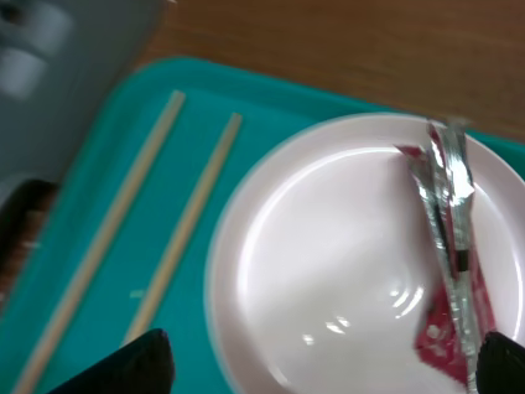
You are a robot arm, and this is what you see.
Q1. The teal tray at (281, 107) sits on which side of the fingers, left or right? Use a full sentence.
A1. To bring the tool in line with the teal tray, nudge it left.

Q2. In the camera on the hand, the teal tray is how much up or down from the gripper center line in inches? Use a full sentence.
A2. In the gripper frame, the vertical correction needed to align with the teal tray is 0.8 inches up.

Q3. find the forward offset of the teal tray from the fingertips along the gripper's pointing direction
I need it in inches. Use a full sentence.
A3. Along the gripper's pointing direction, the teal tray lies ahead of the fingertips by 7.7 inches.

